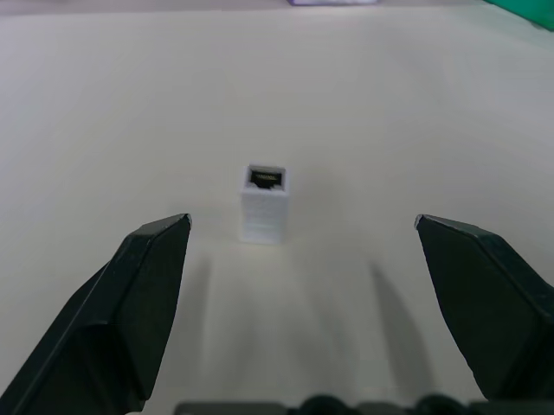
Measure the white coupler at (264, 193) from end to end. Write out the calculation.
Physical size ~ 3.5 cm
Endpoints: (262, 242), (266, 166)
Apparent size = sqrt((266 - 262)**2 + (242 - 166)**2) = 76 px
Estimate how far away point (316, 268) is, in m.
0.147
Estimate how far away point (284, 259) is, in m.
0.149
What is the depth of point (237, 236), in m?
0.157
